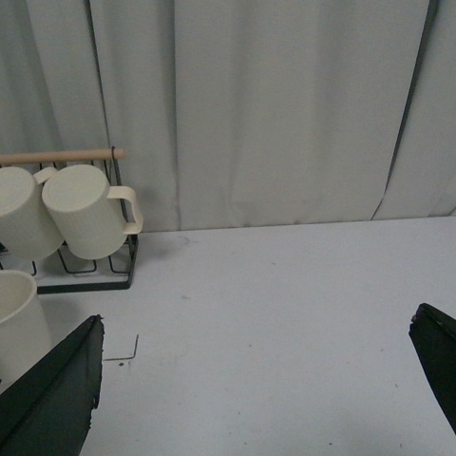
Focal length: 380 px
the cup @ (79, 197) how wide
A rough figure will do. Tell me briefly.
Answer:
About 9 centimetres across.
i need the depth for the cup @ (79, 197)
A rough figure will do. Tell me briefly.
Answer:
42 centimetres.
